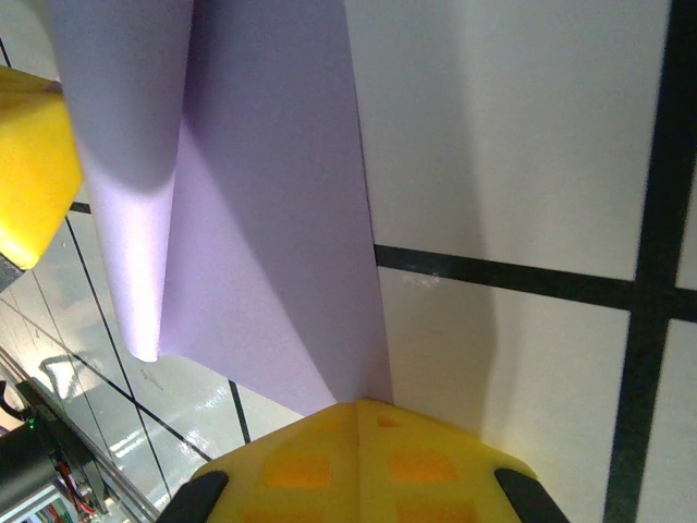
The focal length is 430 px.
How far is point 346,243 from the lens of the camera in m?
0.077

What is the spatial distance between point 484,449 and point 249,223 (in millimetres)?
62

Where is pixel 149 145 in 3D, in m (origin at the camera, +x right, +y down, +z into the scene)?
(-0.036, -0.022, 0.078)

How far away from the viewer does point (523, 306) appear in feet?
0.197

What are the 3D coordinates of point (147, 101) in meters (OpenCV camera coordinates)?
(-0.034, -0.027, 0.071)

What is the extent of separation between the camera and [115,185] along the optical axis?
82 millimetres

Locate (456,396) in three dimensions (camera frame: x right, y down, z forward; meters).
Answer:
(0.019, 0.022, 0.074)

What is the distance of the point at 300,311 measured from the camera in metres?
0.093

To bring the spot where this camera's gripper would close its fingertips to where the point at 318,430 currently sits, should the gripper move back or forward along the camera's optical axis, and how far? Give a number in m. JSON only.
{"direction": "back", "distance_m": 0.017}

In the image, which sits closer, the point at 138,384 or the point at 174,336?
the point at 174,336

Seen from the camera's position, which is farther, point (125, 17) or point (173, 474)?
point (173, 474)

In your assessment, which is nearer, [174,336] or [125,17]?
[125,17]

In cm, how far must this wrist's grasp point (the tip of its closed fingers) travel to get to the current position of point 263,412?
4.0

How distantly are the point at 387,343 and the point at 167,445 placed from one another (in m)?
0.169

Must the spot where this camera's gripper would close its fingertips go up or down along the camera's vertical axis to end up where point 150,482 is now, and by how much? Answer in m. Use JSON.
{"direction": "down", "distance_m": 0.094}

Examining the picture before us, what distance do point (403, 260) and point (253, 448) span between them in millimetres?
40

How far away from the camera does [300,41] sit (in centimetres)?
6.7

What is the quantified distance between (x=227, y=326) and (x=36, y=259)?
47 millimetres

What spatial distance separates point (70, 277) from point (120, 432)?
0.108 m

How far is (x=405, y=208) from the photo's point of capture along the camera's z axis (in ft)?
0.218

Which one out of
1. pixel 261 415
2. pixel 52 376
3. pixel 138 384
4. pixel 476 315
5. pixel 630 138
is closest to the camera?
pixel 630 138

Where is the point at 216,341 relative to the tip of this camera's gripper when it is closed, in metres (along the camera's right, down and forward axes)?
(-0.040, -0.013, 0.031)

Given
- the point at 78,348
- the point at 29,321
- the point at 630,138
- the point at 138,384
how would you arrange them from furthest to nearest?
the point at 29,321 > the point at 78,348 > the point at 138,384 > the point at 630,138

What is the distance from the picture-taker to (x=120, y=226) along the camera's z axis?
0.091 m

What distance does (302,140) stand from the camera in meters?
0.074

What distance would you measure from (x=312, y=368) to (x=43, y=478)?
438mm

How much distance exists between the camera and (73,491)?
0.411m
